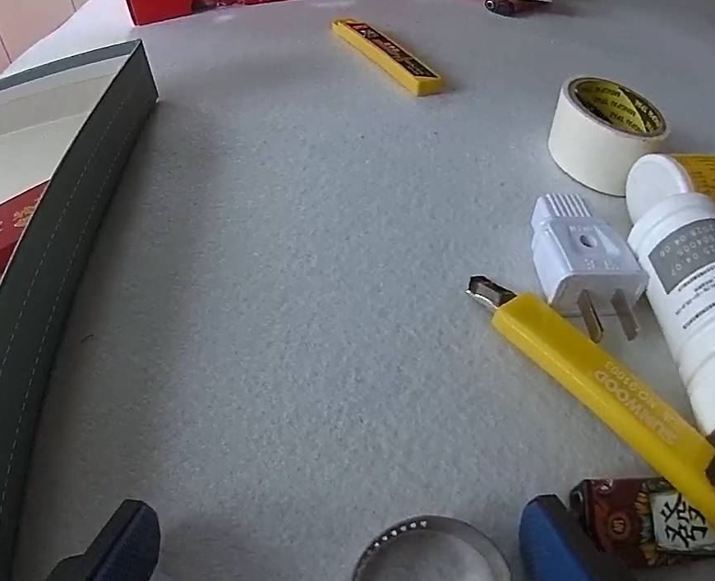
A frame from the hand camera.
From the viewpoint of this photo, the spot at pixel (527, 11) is 32.1 cm away.
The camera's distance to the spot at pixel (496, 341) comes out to 14.4 cm.
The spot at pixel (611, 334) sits 14.6 cm from the camera.
